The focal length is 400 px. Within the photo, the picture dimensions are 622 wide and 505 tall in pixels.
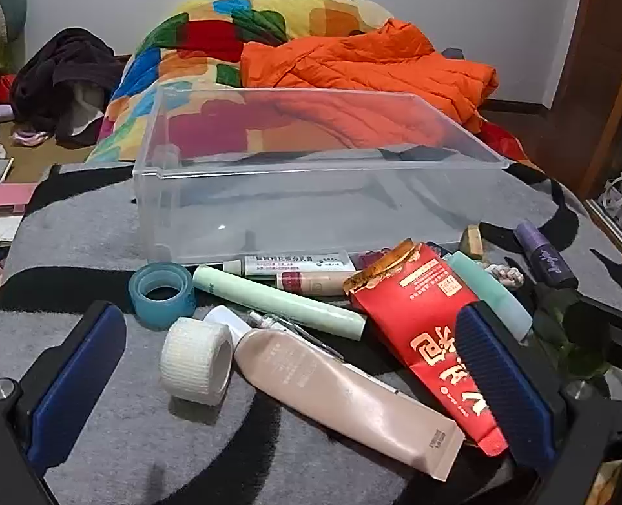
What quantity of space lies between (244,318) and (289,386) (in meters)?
0.058

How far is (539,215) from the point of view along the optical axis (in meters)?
0.351

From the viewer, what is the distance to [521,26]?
1799 mm

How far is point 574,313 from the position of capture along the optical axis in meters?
0.126

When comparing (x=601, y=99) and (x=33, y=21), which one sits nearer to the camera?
(x=33, y=21)

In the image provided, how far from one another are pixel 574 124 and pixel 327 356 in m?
2.514

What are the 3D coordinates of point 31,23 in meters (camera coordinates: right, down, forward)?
(-1.310, -1.014, 1.273)

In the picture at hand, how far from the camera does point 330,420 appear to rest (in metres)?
0.174

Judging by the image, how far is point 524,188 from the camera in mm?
375

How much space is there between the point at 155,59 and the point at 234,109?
581 millimetres

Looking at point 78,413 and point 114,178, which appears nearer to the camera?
point 78,413

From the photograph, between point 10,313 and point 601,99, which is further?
point 601,99

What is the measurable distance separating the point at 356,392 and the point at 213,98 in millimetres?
274

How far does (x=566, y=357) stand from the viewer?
0.185m

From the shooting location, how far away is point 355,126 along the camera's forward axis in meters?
0.382

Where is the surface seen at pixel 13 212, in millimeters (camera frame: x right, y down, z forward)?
(-555, -52, 589)

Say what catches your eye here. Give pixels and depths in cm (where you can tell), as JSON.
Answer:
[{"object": "white tape roll", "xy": [197, 359], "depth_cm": 16.3}, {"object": "blue tape roll", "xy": [161, 294]}, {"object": "clear plastic bin", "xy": [316, 175]}, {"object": "red packet", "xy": [427, 336], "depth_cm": 20.1}, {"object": "beige tube", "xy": [343, 398], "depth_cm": 17.9}, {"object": "colourful quilt", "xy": [264, 32], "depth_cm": 84.9}]

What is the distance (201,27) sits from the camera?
79.2 centimetres
